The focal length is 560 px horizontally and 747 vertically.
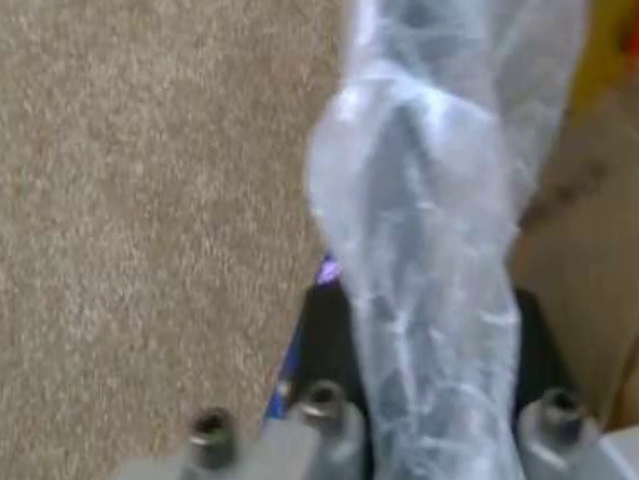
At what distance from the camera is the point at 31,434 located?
0.314 m

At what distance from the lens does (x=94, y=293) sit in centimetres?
33.6

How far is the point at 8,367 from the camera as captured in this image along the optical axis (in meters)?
0.322

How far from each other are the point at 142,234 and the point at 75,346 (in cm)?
6.1

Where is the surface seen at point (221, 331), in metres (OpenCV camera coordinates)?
(-0.057, 0.041, 0.335)

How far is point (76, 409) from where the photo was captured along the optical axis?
1.045 ft

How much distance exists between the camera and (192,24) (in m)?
0.387

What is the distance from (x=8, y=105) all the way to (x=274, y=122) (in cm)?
16.2

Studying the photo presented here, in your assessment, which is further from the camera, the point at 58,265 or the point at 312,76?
the point at 312,76

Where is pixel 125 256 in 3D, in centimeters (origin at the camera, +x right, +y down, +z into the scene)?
(-11.4, 0.8, 34.3)

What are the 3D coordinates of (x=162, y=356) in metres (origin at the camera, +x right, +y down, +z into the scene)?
(-0.090, 0.051, 0.329)

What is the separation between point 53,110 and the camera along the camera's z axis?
1.195ft

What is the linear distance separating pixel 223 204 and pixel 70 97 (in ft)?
0.357

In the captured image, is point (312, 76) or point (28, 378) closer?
point (28, 378)

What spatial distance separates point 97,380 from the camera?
32.3 cm

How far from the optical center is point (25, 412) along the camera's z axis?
31.6 centimetres

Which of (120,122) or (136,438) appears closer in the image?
(136,438)

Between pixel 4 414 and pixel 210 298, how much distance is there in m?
0.119

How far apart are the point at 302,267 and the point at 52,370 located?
14.8 centimetres

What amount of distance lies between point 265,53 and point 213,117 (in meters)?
0.049

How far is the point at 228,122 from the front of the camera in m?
0.371
